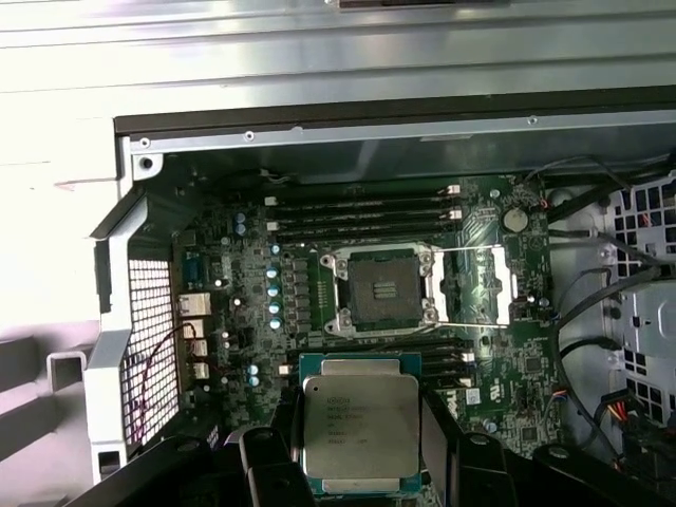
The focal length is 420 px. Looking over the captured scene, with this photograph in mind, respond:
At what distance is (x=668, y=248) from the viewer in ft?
1.005

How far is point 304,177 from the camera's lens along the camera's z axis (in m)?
0.339

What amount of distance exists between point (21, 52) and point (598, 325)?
0.567m

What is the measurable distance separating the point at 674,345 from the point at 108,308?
344 mm

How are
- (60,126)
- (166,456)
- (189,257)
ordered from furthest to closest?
(189,257) → (60,126) → (166,456)

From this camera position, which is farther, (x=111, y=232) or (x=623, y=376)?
(x=623, y=376)

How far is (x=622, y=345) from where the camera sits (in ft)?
1.175

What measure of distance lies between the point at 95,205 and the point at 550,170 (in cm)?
34.0

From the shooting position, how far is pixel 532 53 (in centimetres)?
37.8

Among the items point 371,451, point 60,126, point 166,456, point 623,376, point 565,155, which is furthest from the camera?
point 623,376

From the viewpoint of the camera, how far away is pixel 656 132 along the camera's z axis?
22.8 centimetres

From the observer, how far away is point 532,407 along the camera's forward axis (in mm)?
350

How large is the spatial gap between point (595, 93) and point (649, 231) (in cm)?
17.9

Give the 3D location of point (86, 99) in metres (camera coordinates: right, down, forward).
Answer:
(-0.223, -0.145, 0.370)

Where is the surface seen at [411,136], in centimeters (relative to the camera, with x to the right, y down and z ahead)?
(3.6, -6.0, 20.2)

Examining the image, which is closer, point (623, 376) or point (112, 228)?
point (112, 228)

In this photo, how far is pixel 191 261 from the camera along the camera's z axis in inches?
13.33

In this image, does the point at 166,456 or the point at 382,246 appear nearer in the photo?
the point at 166,456

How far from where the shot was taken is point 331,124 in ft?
0.652

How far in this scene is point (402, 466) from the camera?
14.8 cm

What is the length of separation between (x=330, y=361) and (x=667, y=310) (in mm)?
246

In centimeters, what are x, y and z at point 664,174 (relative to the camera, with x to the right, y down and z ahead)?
(24.5, -6.5, 30.8)

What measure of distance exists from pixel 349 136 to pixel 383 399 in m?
0.121
